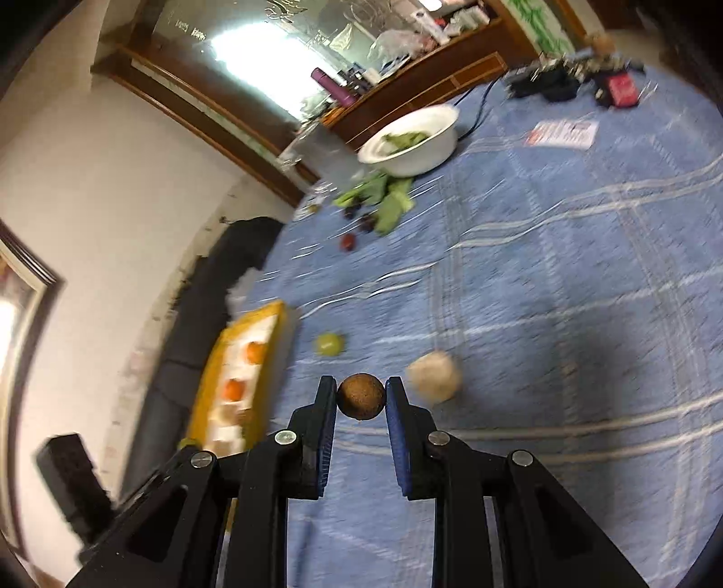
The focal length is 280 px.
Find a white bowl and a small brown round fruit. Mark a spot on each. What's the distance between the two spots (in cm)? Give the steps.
White bowl: pixel (409, 136), depth ≈ 32.7 cm
Small brown round fruit: pixel (362, 397), depth ≈ 11.5 cm
Difference across the image ≈ 29.1 cm
Depth difference = 32.7 - 11.5 = 21.2 cm
Distance = √(difference across the image² + depth difference²) = √(29.1² + 21.2²) = 36.0 cm
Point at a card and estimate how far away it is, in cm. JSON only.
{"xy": [563, 134], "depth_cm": 18.4}
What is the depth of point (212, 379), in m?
0.411
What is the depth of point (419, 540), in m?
0.119
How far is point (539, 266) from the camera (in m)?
0.158
